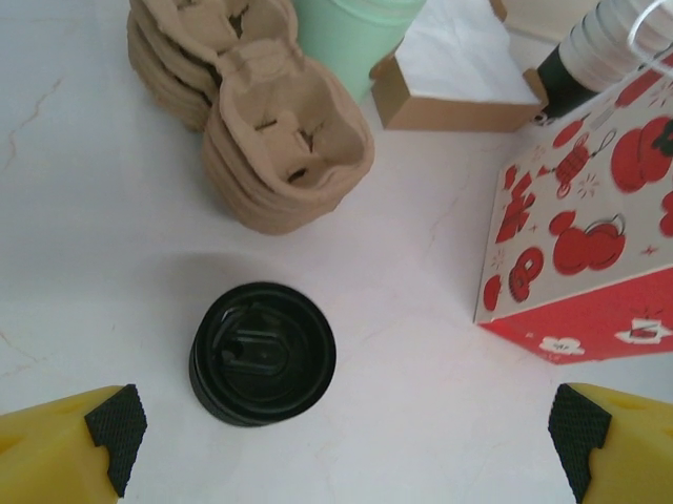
Q1. What's the black lid's width?
A1. 9.3cm

